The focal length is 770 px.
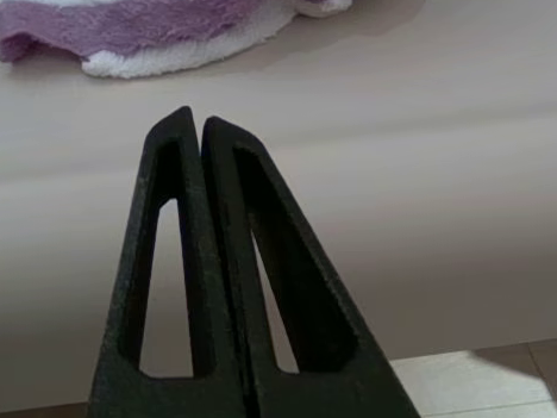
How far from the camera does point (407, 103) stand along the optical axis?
0.748ft

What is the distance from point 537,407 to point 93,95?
0.944 m

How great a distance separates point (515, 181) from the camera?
213 millimetres

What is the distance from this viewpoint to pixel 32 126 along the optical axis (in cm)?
21.4

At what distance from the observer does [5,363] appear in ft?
0.653

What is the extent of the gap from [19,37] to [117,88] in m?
0.035

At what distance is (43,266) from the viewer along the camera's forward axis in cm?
18.4

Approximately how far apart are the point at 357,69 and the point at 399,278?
0.065 meters

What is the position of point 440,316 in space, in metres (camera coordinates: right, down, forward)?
(0.045, 0.030, 0.233)

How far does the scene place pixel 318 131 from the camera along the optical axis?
0.219 meters

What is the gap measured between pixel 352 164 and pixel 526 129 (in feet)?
0.165

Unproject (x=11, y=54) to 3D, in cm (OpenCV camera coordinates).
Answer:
(-8.3, -4.8, 22.5)

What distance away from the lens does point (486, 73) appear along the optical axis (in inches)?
9.40

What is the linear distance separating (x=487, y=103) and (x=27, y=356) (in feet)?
0.482

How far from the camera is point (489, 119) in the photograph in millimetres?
222

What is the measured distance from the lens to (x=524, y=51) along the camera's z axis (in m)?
0.246

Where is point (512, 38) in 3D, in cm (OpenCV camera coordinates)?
(7.1, -5.3, 25.0)

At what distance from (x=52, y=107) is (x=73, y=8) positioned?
0.100ft
